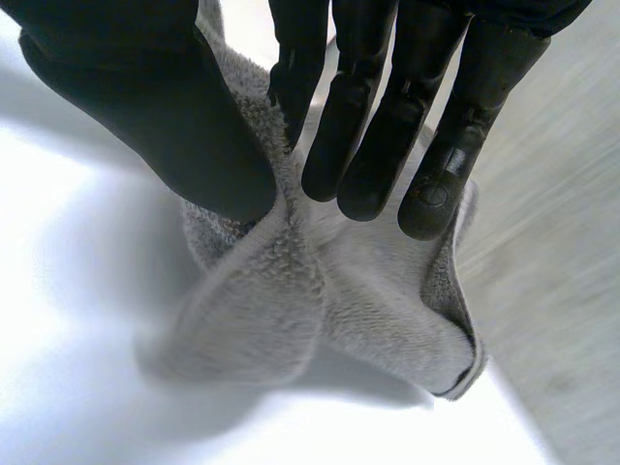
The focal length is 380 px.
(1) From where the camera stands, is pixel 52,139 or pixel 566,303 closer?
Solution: Pixel 52,139.
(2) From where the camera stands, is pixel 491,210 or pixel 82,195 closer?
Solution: Pixel 82,195.
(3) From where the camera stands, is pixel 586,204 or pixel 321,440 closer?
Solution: Pixel 321,440.
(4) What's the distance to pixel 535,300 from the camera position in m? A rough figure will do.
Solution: 0.55 m.
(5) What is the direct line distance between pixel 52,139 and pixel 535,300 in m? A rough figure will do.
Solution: 0.61 m.
